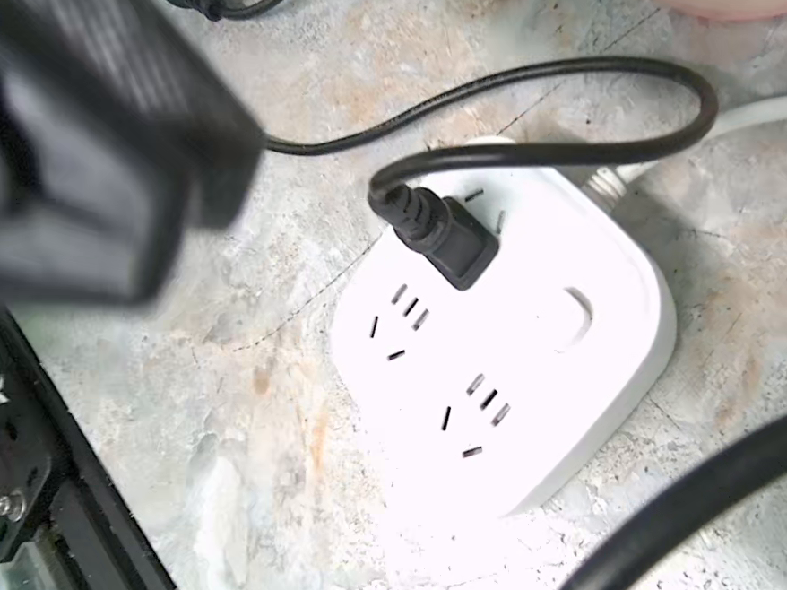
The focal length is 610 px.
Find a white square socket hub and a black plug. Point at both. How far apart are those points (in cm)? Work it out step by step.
White square socket hub: pixel (498, 376), depth ≈ 18.5 cm
Black plug: pixel (432, 222), depth ≈ 17.3 cm
Gap in the image plane ≈ 4.5 cm
Depth gap = 18.5 − 17.3 = 1.2 cm
Total distance = √(gap in the image plane² + depth gap²) = √(4.5² + 1.2²) = 4.7 cm
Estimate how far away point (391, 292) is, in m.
0.208
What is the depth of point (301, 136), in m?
0.280
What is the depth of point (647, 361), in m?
0.168
